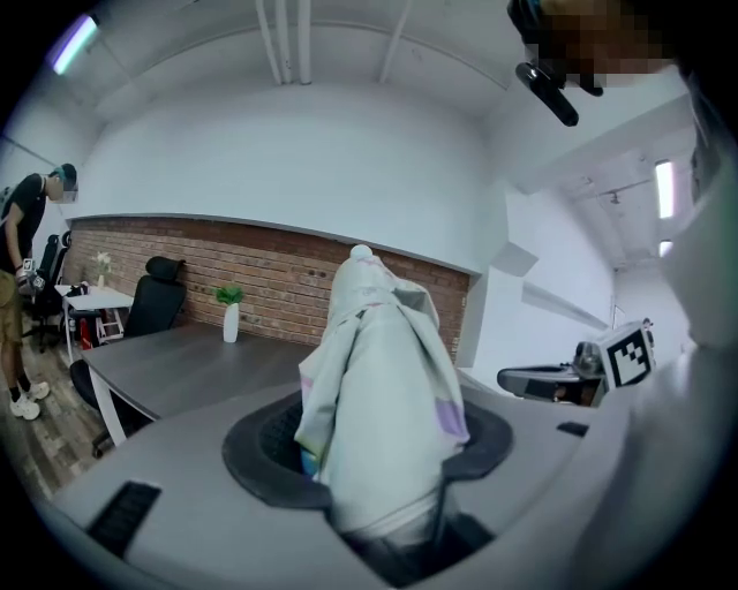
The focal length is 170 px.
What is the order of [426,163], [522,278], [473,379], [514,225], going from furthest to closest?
[522,278] > [426,163] > [514,225] > [473,379]

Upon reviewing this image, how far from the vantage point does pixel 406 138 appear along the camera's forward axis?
1021 mm

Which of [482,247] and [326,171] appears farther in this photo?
[482,247]

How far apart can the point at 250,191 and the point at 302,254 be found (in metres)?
0.506

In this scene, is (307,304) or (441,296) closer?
(307,304)

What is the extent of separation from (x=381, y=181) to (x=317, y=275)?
719 millimetres

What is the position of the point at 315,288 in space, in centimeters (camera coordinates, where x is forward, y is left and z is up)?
(104.4, 32.7, 3.8)

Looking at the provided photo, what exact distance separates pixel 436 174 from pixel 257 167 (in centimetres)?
120.4

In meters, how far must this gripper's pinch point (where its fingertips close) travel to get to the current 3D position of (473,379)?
1.043

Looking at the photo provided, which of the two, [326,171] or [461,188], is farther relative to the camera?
[461,188]

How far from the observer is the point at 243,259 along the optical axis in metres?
0.957

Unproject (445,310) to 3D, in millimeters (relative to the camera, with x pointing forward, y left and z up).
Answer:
(1216, -566, -116)

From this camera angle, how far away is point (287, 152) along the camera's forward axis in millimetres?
871

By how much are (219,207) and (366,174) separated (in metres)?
0.929

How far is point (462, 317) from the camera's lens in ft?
4.089

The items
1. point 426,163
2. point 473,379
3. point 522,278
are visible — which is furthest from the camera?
point 522,278

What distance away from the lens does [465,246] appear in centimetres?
110.5

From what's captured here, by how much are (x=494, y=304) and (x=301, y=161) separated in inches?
62.83

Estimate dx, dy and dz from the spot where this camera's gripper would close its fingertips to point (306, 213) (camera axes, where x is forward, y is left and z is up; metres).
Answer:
(0.793, 0.360, 0.513)

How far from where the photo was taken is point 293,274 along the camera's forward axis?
1018 millimetres

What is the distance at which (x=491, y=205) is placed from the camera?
1067 mm

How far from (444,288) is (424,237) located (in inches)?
16.15

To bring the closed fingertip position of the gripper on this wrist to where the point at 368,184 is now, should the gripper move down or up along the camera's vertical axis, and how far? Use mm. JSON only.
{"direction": "up", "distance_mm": 731}

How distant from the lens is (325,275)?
1056 millimetres

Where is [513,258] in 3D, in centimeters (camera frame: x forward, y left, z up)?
(101.8, -103.1, 25.8)

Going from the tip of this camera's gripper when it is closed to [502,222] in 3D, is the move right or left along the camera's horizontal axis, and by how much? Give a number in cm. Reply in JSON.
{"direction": "right", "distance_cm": 90.4}

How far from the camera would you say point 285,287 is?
3.313ft
